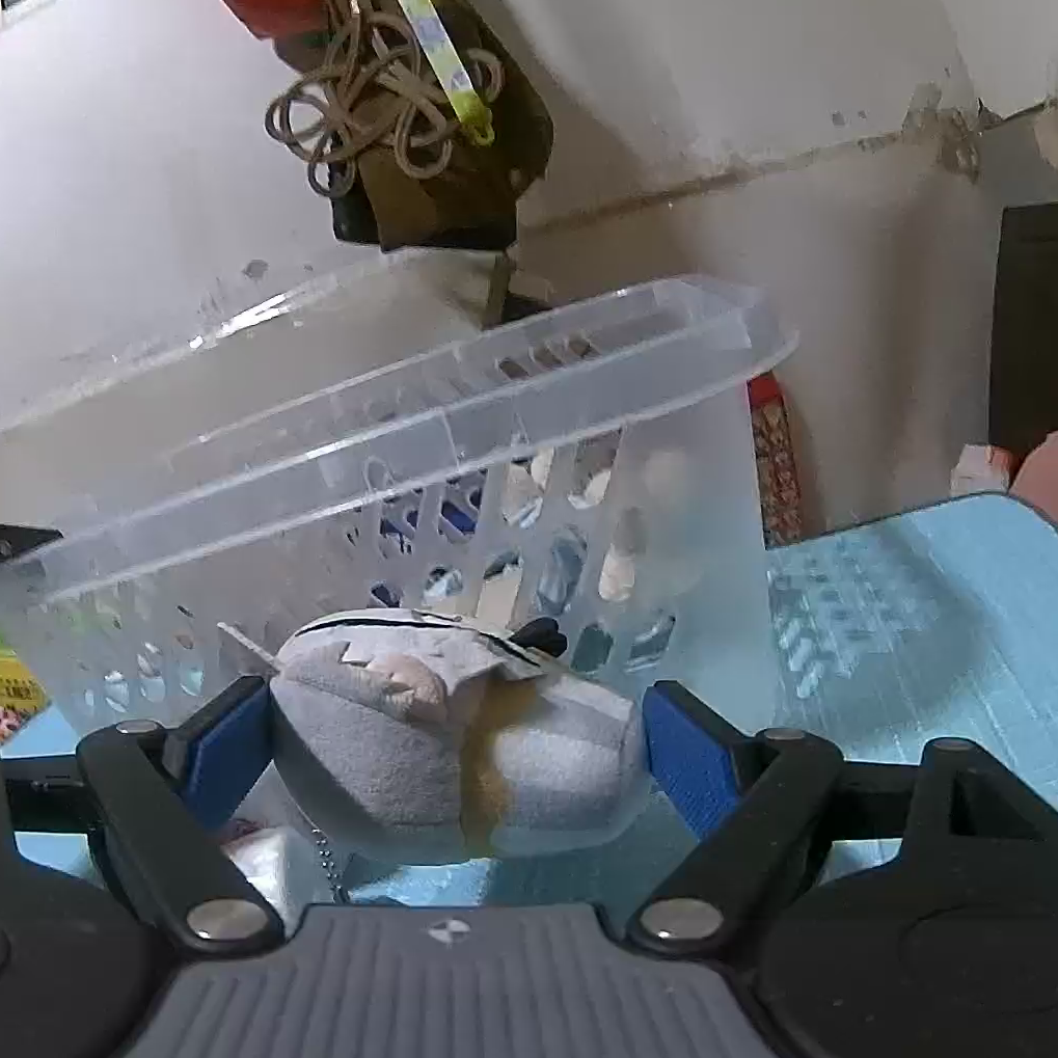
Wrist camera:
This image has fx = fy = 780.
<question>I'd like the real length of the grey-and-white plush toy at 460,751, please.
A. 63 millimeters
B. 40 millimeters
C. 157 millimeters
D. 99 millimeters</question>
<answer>A</answer>
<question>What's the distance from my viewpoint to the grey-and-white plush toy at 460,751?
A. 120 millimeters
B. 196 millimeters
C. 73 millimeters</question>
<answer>A</answer>
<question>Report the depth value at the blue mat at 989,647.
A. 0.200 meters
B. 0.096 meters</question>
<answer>A</answer>
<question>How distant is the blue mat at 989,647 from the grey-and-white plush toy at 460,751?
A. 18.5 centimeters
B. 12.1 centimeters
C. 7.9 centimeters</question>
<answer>A</answer>
